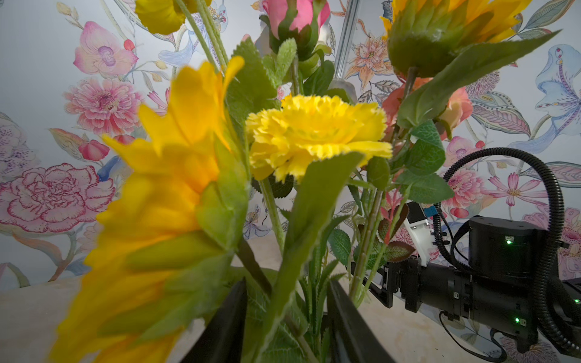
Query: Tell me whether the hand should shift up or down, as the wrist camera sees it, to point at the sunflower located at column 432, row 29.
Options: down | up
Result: up
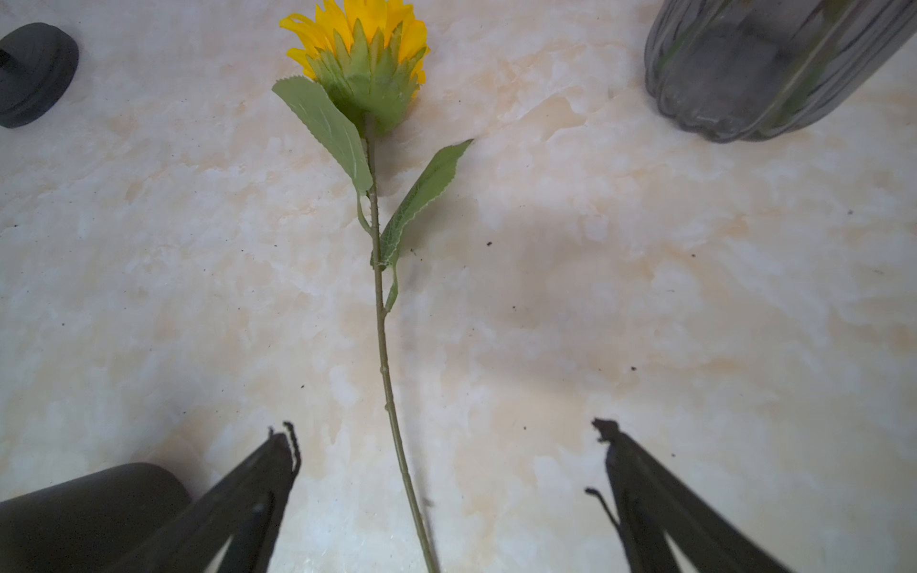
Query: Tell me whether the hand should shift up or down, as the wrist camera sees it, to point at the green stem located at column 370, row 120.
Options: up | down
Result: up
